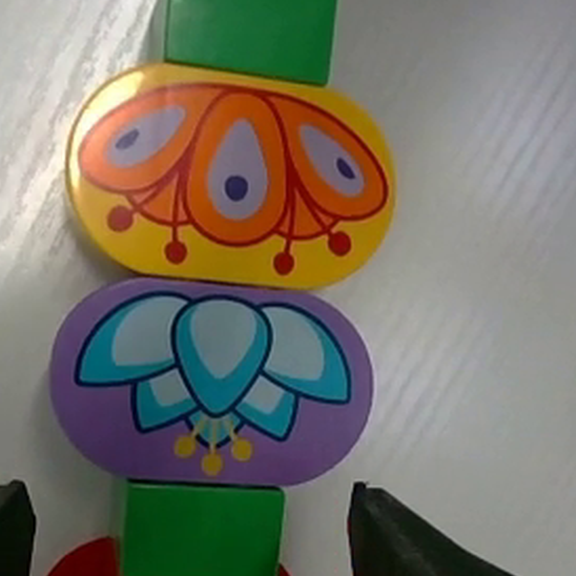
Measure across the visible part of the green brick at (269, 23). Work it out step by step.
Actual span ~ 3.3 cm
Edge pixels: (157, 5), (333, 34)
Span in pixels = sqrt((333 - 157)**2 + (34 - 5)**2) = 178 px
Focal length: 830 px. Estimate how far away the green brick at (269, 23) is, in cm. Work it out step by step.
Distance = focal length * actual span / span in pixels = 830 * 3.3 / 178 = 15.4 cm
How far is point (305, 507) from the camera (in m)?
0.195
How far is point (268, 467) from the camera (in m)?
0.161
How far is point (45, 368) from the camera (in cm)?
17.9
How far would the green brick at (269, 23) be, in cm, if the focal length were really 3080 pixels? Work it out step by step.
Distance = focal length * actual span / span in pixels = 3080 * 3.3 / 178 = 57.1 cm
